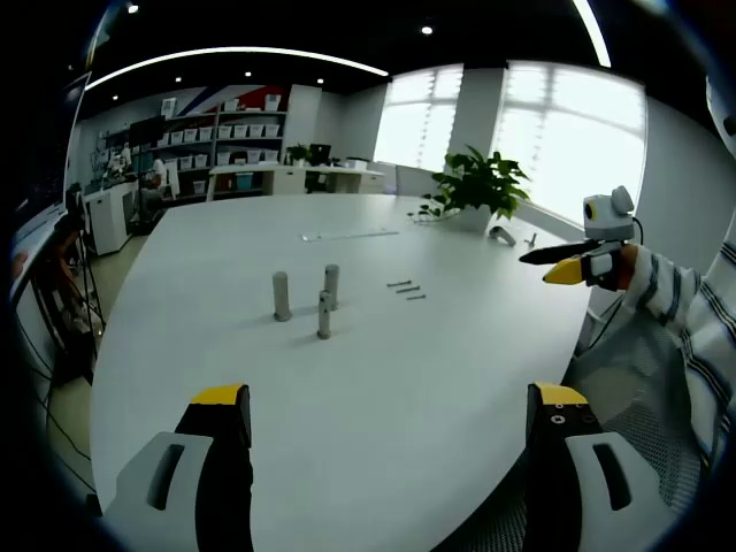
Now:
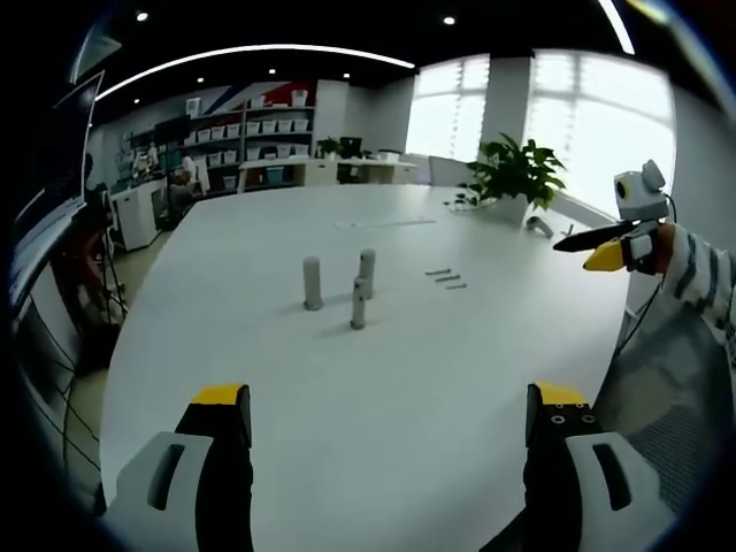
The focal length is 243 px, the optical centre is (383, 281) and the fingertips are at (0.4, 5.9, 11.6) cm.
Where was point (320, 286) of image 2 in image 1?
[288, 298]
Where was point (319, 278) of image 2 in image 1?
[287, 291]
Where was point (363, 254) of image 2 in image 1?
[328, 269]
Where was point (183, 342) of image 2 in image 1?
[161, 352]
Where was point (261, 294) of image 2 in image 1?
[233, 306]
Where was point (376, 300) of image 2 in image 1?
[340, 311]
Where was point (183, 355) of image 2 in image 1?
[162, 365]
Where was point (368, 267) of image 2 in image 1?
[332, 281]
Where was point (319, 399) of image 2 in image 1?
[292, 405]
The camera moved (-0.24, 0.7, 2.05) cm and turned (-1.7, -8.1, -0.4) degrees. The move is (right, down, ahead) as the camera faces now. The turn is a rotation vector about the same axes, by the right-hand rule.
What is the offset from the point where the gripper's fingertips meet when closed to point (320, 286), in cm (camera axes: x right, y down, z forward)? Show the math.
In image 1: (288, 298)
Lens distortion: small
Without the rotation = (288, 298) rotated by (1.7, 8.1, 0.4) degrees = (326, 290)
Parallax in x = 326 − 320 = 6 px, too small to triangulate
Depth ≈ 29.0 cm
Right of the camera ≈ -7.8 cm
Down from the camera ≈ 0.6 cm
Offset = (right, down, depth) − fingertips = (-7.8, 0.6, 29.0) − (0.4, 5.9, 11.6) = (-8.2, -5.3, 17.4) cm
Would closing now pinch that exact spot? no
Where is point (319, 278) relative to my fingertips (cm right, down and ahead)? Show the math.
In image 1: (287, 291)
Lens distortion: small
Without the rotation = (287, 291) rotated by (1.7, 8.1, 0.4) degrees = (325, 283)
Parallax in x = 325 − 319 = 6 px, too small to triangulate
Depth ≈ 28.4 cm
Right of the camera ≈ -7.8 cm
Down from the camera ≈ -0.3 cm
Offset = (right, down, depth) − fingertips = (-7.8, -0.3, 28.4) − (0.4, 5.9, 11.6) = (-8.2, -6.2, 16.8) cm
Would closing now pinch that exact spot? no
